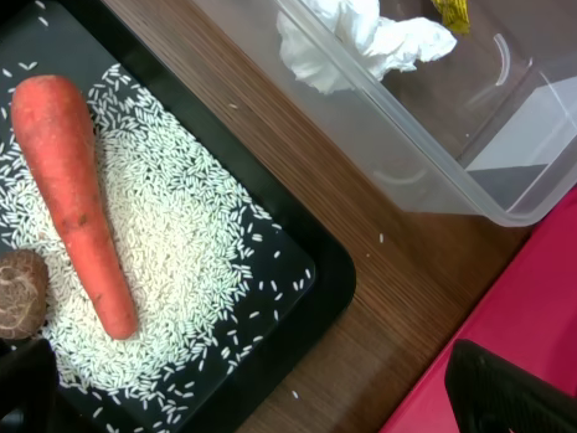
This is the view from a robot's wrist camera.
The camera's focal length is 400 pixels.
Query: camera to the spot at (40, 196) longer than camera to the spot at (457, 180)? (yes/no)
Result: yes
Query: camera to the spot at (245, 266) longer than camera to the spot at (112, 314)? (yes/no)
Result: yes
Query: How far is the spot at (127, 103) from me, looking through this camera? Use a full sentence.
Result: The spot at (127, 103) appears at a camera distance of 9.5 in.
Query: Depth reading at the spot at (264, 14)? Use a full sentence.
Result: From the viewpoint of this photo, the spot at (264, 14) is 9.4 in away.
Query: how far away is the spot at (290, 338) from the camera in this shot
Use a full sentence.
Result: Seen from the camera, the spot at (290, 338) lies at a depth of 9.7 in.
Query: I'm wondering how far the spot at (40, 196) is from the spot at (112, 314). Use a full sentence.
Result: The straight-line distance between the spot at (112, 314) and the spot at (40, 196) is 3.3 in.
